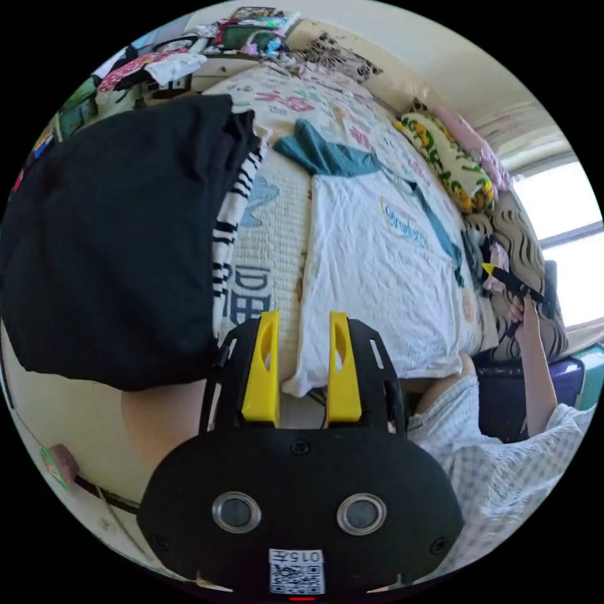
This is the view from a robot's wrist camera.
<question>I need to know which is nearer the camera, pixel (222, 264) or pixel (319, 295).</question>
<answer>pixel (222, 264)</answer>
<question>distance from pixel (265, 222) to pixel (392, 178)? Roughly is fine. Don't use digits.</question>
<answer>fifty-five centimetres</answer>
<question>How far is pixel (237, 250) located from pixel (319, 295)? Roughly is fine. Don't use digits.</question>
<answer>fifteen centimetres</answer>
